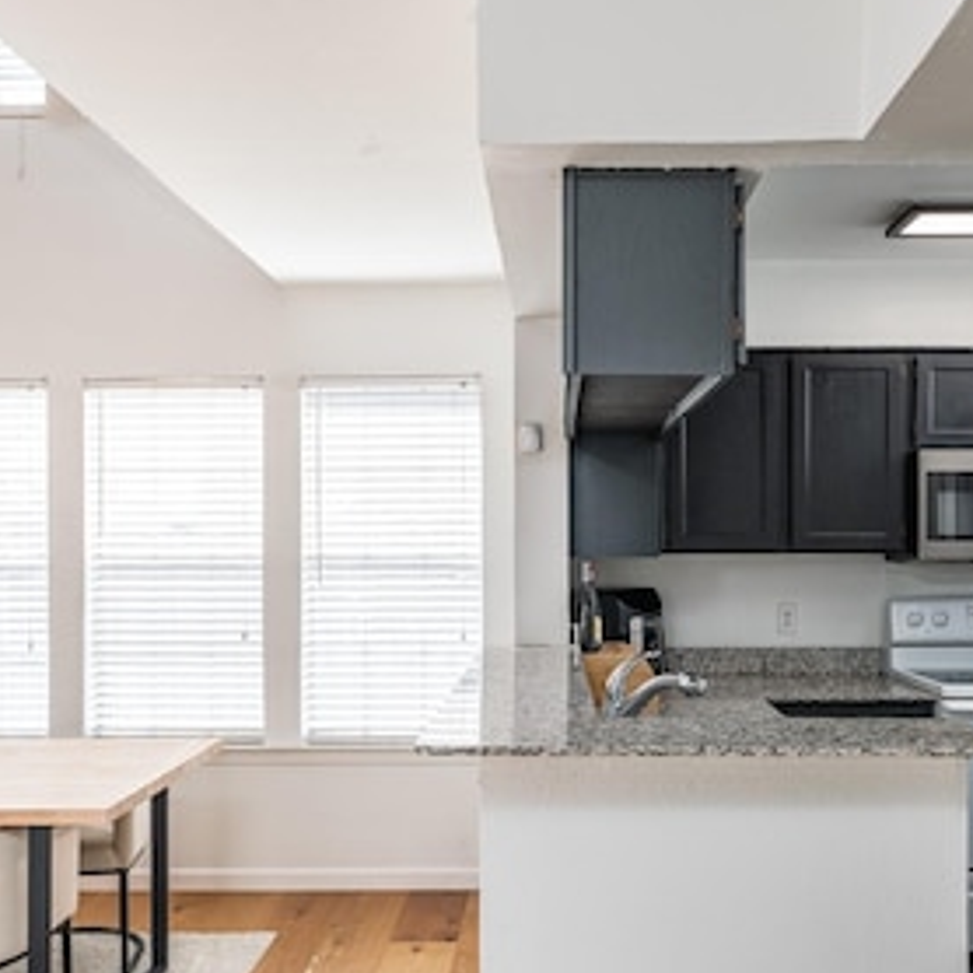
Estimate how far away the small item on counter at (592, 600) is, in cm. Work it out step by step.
Edges: (588, 560), (591, 652)
True size ≈ 33.3 cm
Size in pixels = √((591 − 588)² + (652 − 560)²) = 92 px
Focal length ≈ 1230 px
Distance from the camera = focal length × true size / size in pixels = 1230 × 33.3 / 92 = 445.2 cm
